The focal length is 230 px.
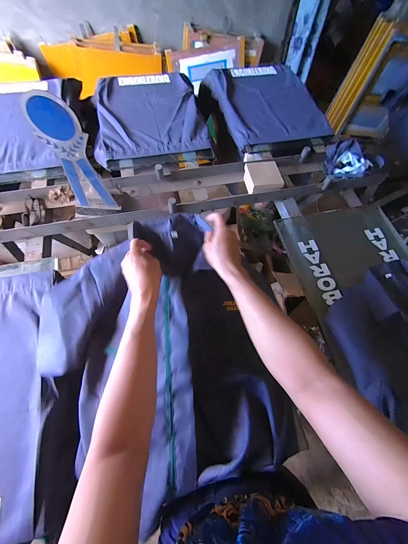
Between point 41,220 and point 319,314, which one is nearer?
point 319,314

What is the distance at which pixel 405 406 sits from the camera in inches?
22.03

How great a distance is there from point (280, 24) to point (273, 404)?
7.801 ft

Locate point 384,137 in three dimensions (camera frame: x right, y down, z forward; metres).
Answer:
(1.652, -1.236, 2.071)

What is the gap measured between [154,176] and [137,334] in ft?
2.030

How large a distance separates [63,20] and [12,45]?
346 millimetres

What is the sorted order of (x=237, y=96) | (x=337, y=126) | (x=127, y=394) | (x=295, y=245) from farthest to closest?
(x=337, y=126), (x=237, y=96), (x=295, y=245), (x=127, y=394)

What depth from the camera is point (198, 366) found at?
20.53 inches

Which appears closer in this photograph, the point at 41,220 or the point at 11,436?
the point at 11,436

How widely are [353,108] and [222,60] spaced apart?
1196 millimetres

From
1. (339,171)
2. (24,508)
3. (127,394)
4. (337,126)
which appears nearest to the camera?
(127,394)

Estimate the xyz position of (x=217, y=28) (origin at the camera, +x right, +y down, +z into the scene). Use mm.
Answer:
(93, -1666, 1547)

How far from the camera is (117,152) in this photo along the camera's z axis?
859 mm

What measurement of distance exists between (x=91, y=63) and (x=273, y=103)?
1.171 m

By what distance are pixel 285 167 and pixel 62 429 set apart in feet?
3.530

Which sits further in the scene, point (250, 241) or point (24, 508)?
point (250, 241)

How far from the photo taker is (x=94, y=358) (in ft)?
1.668

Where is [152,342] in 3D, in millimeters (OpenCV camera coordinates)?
(-89, 123, 393)

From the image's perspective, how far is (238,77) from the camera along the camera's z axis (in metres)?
1.113

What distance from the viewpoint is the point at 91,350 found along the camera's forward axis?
0.505 meters

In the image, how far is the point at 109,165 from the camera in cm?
85.1

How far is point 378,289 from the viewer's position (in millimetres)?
583

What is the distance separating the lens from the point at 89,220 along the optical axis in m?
0.709
